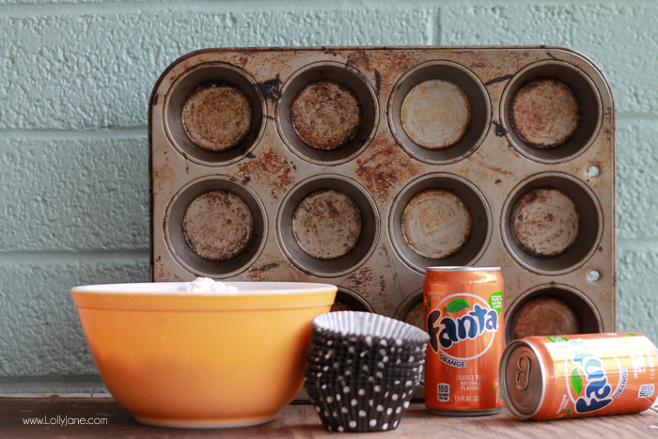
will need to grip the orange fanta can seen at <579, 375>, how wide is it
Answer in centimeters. It's about 5.6 centimeters across.
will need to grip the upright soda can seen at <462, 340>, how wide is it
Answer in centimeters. It's about 5.1 centimeters across.
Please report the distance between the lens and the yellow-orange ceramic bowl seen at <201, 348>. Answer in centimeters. The camera is 45.4 centimeters from the yellow-orange ceramic bowl seen at <201, 348>.
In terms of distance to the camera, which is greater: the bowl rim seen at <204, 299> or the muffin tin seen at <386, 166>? The muffin tin is more distant.
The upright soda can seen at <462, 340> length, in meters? 0.106 meters, roughly.
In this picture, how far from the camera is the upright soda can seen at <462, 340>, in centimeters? About 50.6 centimeters from the camera.
